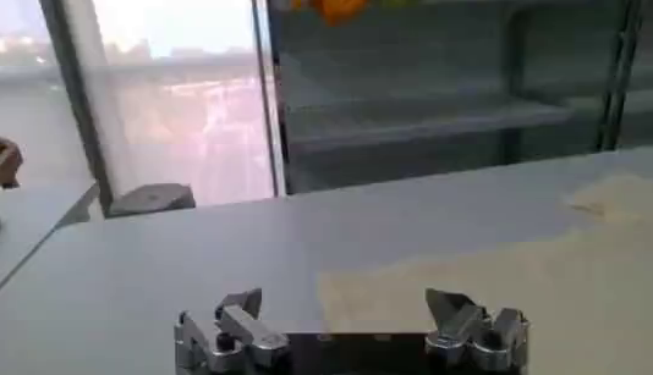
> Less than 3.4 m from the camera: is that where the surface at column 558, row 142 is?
Yes.
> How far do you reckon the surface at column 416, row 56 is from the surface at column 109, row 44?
1.10 m.
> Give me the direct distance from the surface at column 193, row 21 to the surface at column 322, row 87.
0.52 m.
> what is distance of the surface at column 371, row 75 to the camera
1.44 m.
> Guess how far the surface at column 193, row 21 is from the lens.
1.44 m.
